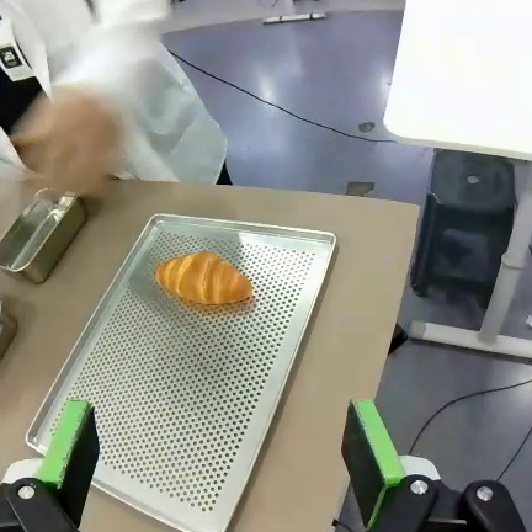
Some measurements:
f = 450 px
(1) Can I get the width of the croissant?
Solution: About 72 millimeters
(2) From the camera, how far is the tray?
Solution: About 515 millimeters
